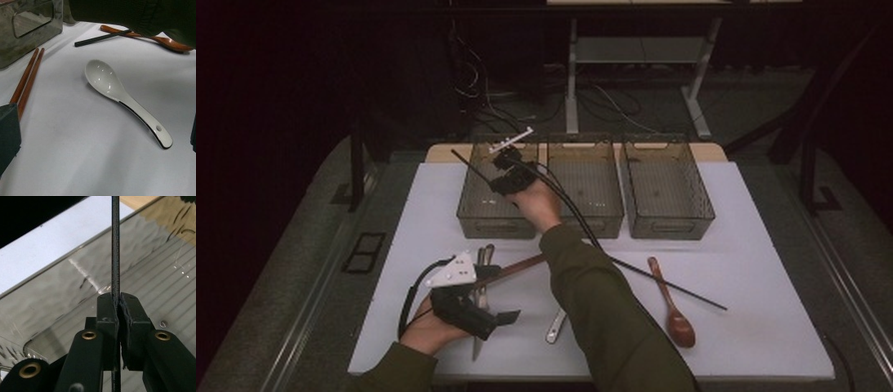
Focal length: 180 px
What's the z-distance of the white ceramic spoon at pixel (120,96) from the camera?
I'd say 20.9 cm.
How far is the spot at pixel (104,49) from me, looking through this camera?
About 30.0 cm.
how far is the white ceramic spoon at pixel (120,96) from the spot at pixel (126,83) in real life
My estimate is 4.3 cm.
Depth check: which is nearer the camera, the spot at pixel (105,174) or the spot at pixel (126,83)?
The spot at pixel (105,174) is nearer.
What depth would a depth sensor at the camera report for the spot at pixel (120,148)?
Maybe 17.4 cm.
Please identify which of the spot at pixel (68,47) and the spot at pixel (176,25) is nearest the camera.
The closer one is the spot at pixel (176,25).
